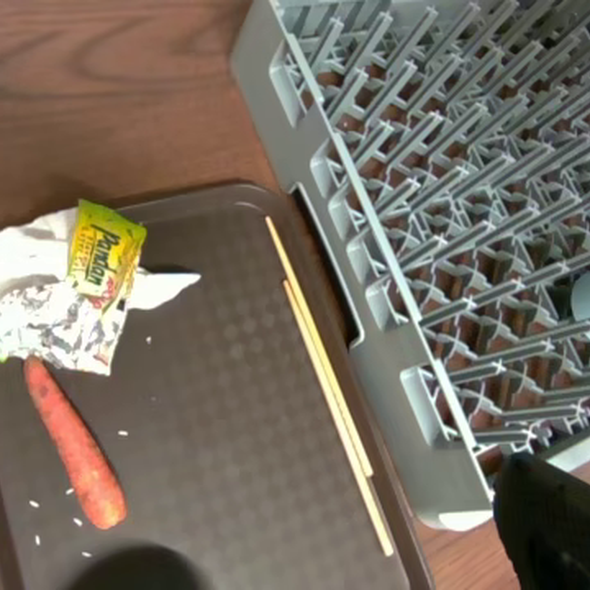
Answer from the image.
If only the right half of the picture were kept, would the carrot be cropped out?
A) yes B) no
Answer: A
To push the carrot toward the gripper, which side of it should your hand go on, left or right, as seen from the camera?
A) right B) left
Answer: B
